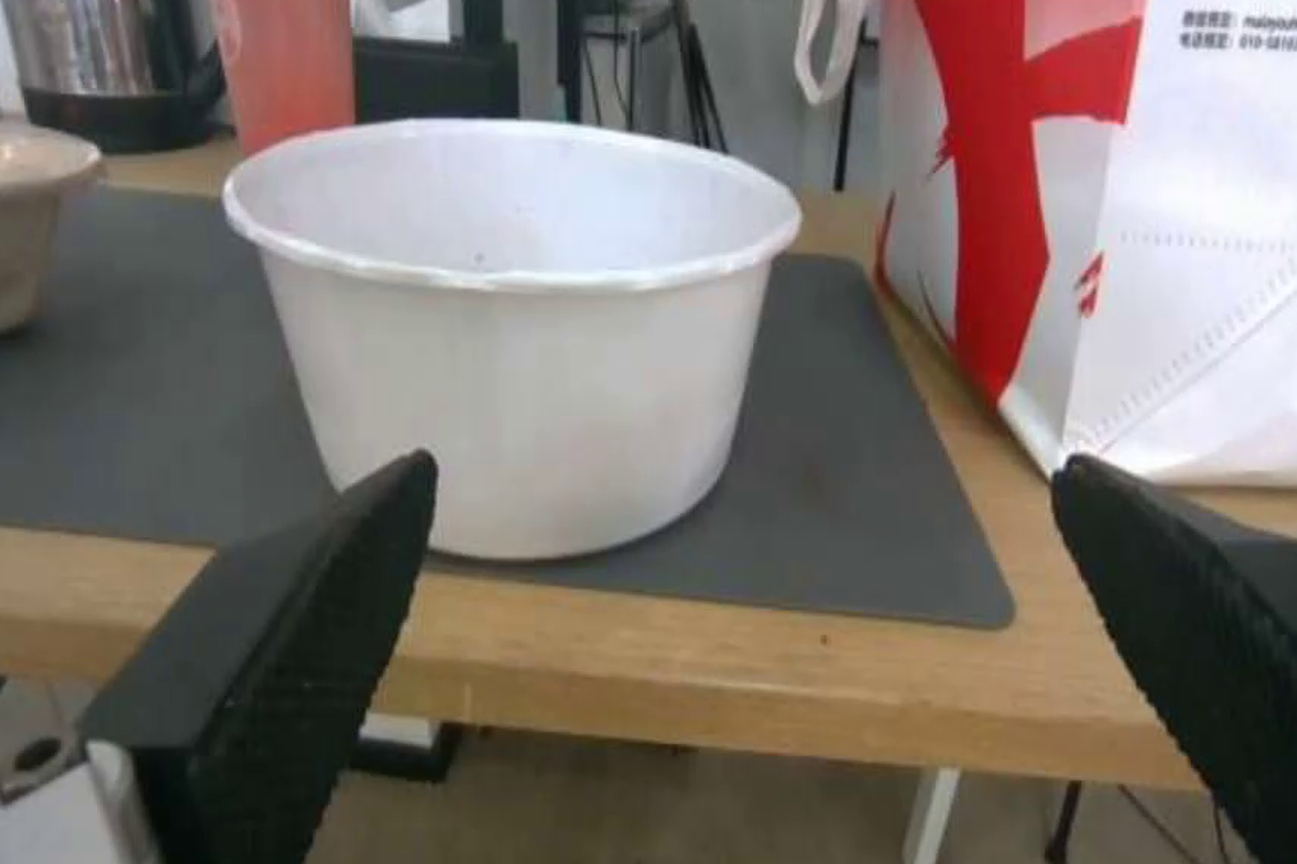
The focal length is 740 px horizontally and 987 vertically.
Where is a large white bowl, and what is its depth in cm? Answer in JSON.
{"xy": [521, 299], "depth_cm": 22.3}
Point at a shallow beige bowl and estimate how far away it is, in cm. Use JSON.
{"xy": [25, 178], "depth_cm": 35.6}
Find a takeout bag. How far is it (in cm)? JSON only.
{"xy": [1148, 137], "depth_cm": 31.4}
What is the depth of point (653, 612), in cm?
26.7
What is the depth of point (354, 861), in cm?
112.9
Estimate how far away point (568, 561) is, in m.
0.286
